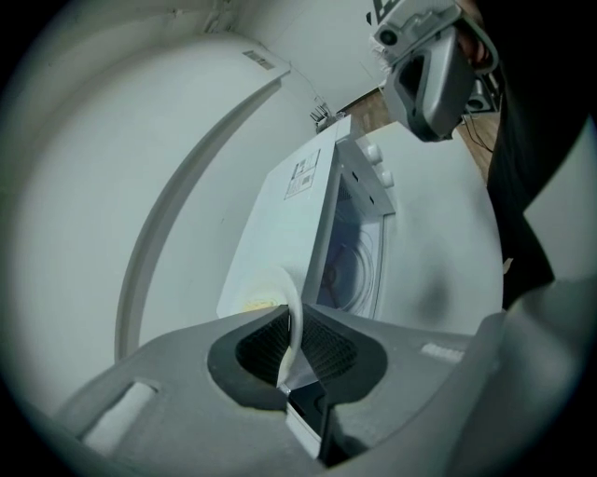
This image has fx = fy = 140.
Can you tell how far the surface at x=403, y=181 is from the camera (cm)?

Maybe 34.4 centimeters.

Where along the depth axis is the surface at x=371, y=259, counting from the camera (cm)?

Around 29.7 centimeters.

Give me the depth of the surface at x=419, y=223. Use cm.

About 27.9 centimeters from the camera.

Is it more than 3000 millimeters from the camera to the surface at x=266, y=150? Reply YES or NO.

NO

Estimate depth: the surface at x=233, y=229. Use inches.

It's about 46.5 inches away.

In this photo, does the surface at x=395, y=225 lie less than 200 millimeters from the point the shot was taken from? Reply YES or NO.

NO

